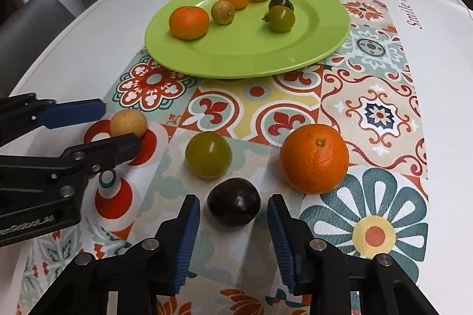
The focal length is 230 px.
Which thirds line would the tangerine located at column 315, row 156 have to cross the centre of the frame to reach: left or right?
left
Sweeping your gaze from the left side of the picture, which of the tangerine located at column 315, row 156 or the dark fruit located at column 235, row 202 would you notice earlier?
the dark fruit
